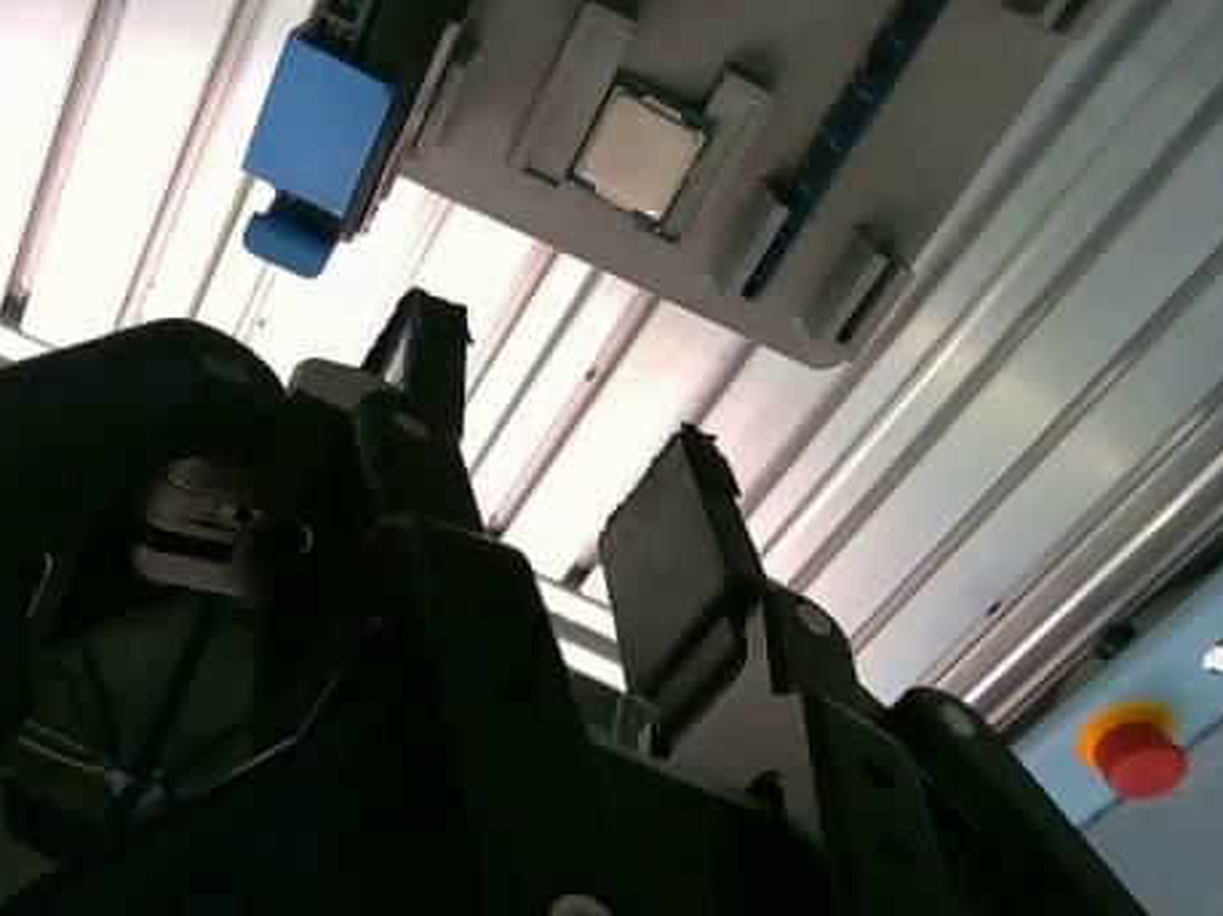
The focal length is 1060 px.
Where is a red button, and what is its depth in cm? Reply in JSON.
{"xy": [1138, 762], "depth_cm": 39.5}
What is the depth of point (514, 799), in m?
0.071
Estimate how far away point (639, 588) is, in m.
0.140
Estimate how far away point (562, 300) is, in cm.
37.6
